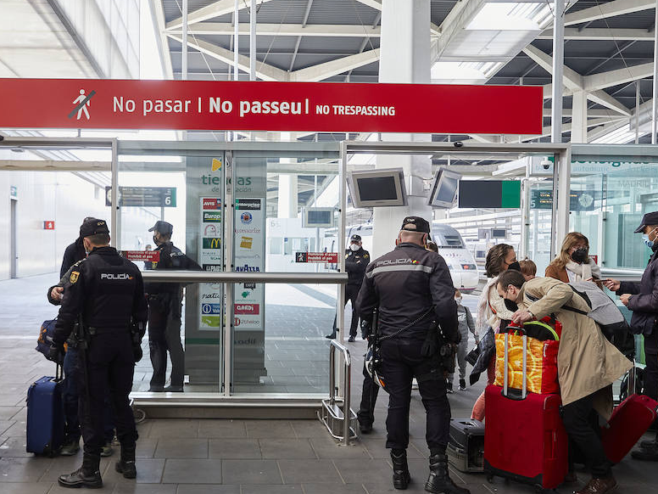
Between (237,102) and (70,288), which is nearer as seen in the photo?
(70,288)

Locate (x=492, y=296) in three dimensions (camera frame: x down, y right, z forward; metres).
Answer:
(0.47, 1.49, 6.46)

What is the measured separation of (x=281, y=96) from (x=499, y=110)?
2.02m

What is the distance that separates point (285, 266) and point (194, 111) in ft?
5.93

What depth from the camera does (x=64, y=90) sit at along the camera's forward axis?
5.94 metres

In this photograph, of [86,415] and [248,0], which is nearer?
[86,415]

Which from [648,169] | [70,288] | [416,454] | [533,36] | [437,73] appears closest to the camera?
[70,288]

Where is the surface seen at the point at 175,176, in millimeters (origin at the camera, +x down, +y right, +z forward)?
(-742, -1609, 6937)

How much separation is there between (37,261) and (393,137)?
22.1m

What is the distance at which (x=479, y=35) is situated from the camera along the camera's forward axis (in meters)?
16.9

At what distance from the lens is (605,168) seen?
8028 mm

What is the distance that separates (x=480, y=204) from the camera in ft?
61.1

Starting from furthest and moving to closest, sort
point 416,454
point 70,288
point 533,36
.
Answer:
point 533,36, point 416,454, point 70,288

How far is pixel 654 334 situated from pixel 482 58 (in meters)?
13.8

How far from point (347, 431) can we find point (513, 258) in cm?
229

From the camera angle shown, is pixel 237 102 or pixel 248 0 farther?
pixel 248 0

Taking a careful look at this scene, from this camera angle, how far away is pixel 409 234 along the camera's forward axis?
518 centimetres

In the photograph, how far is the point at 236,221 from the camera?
7.03 metres

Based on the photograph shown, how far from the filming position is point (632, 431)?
5166mm

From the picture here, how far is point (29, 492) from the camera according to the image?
4.43 m

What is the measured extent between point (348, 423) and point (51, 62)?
10526 millimetres

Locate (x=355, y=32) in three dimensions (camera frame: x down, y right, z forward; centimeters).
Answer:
(-670, 76, 2172)

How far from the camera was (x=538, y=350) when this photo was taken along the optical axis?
192 inches
